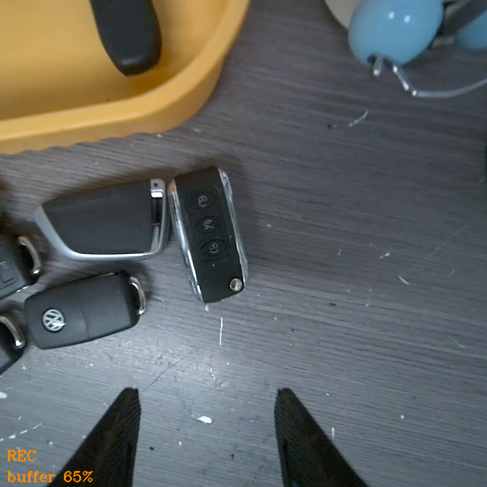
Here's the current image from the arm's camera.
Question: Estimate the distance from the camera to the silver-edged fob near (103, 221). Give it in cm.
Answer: 15.2 centimeters

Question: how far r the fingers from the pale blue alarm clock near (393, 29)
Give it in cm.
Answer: 14.9 centimeters

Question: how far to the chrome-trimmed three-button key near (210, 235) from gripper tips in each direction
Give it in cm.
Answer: 0.4 centimeters left, 2.7 centimeters up and 6.8 centimeters forward

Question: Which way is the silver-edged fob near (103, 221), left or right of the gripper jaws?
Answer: left

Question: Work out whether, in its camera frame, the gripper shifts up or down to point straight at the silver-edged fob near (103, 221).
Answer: up

